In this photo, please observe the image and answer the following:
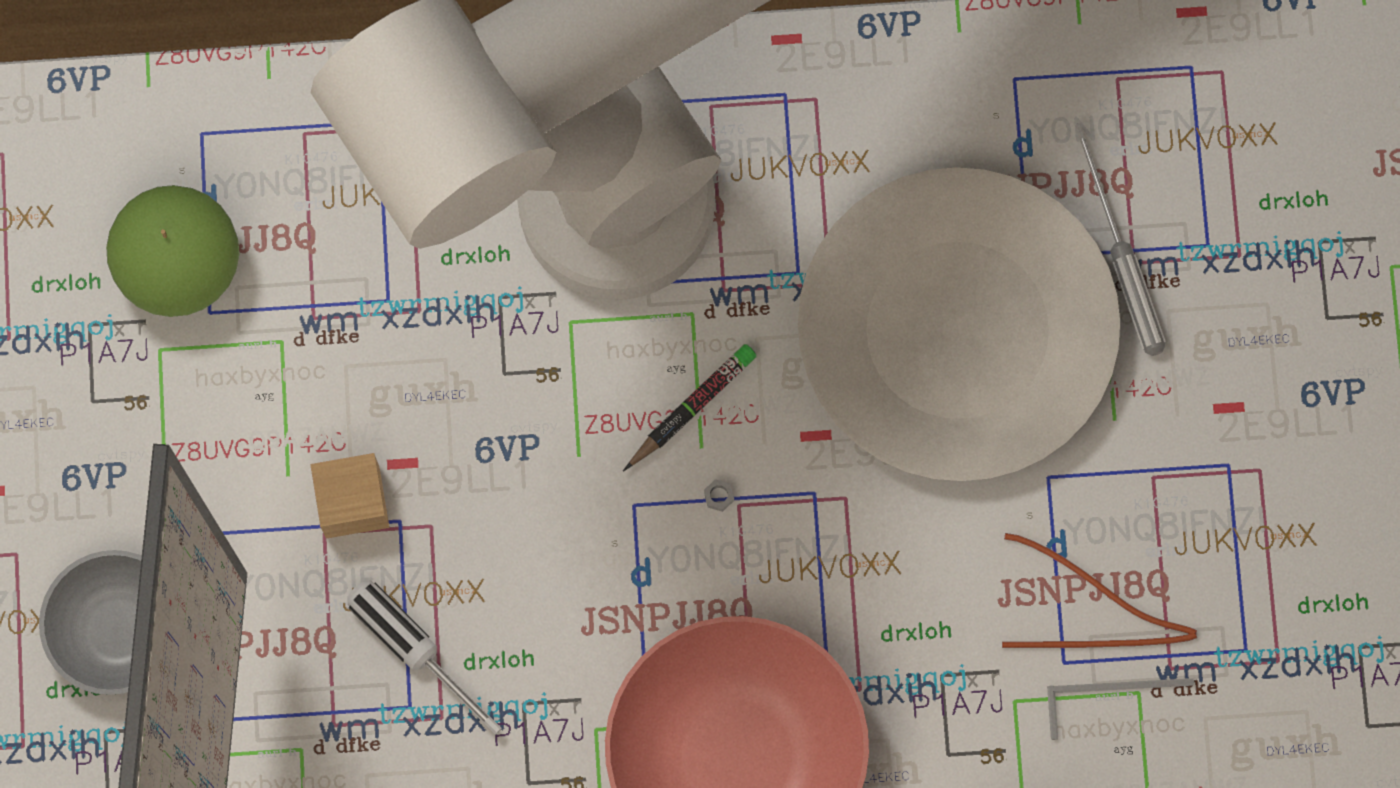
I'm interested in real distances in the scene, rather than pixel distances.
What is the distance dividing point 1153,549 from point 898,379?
0.181 meters

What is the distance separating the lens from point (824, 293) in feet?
8.847

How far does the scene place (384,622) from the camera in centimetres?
265.2

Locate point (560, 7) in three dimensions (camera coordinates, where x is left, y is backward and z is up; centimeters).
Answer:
(7.3, -237.2, 20.1)

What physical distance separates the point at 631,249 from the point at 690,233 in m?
0.036

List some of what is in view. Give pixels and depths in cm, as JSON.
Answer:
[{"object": "pencil", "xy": [694, 403], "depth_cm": 268.9}]

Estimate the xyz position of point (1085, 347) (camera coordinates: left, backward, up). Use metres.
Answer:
(-0.228, -2.690, 0.027)

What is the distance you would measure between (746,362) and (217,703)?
40.1 cm

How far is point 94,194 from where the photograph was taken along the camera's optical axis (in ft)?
8.962

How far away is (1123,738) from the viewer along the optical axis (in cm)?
265.4

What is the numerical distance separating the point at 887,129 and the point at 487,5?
33.99 inches

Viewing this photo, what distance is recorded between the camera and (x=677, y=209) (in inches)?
105.88

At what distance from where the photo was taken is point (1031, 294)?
106.60 inches

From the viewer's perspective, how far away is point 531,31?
92.80 inches

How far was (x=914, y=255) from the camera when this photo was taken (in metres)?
2.714
